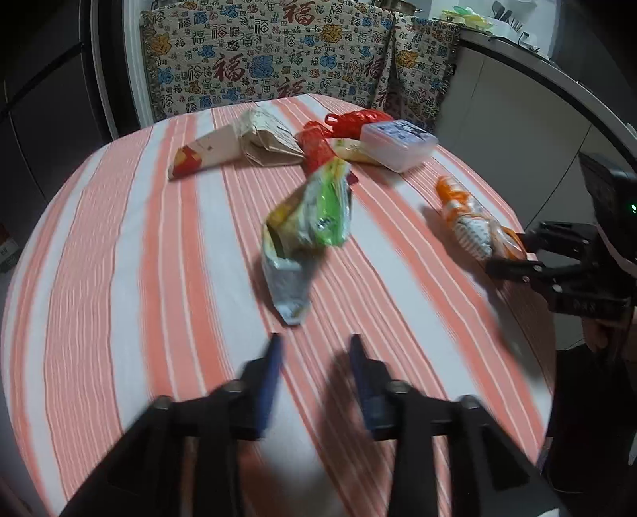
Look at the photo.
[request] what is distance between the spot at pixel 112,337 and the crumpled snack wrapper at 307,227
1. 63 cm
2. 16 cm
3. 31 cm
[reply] 2
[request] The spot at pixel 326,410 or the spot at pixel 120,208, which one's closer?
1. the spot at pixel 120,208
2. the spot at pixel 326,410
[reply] 2
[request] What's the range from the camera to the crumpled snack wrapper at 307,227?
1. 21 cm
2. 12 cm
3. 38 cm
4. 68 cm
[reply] 2
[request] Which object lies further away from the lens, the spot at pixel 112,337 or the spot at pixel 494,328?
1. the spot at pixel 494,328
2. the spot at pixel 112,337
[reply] 1
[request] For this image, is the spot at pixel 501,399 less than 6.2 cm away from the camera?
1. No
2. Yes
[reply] 1
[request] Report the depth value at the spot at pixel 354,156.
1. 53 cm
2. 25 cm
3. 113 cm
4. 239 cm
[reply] 2
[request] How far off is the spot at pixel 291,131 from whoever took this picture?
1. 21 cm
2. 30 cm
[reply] 2
